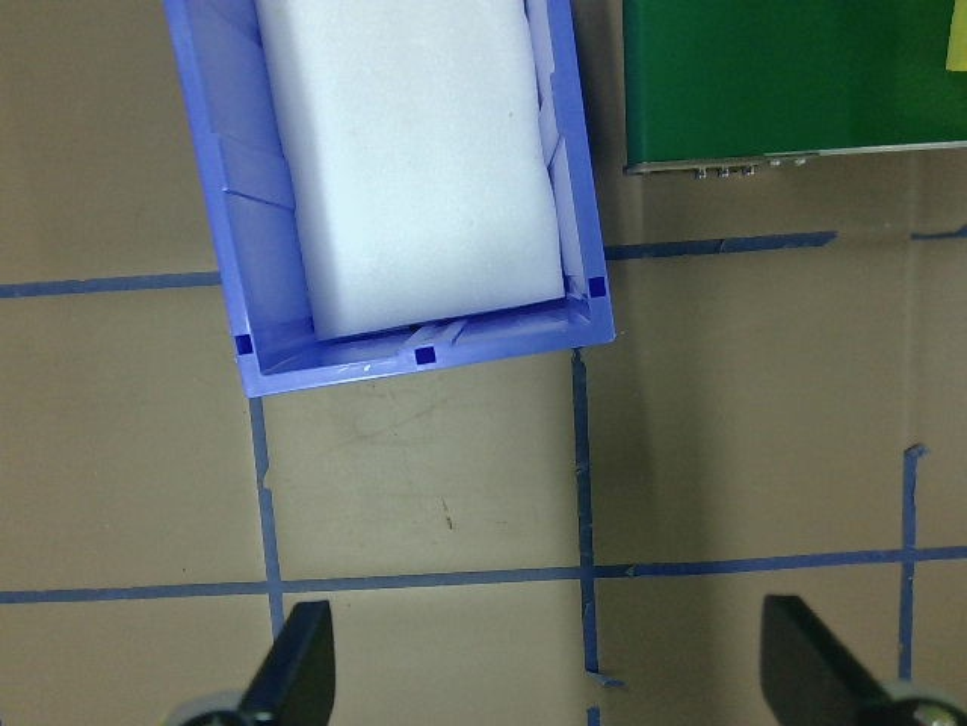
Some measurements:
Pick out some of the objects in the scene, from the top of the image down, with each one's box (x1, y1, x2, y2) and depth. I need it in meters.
blue plastic bin: [166, 0, 615, 398], 0.389 m
white foam block: [258, 0, 564, 339], 0.460 m
green box: [624, 0, 967, 171], 0.414 m

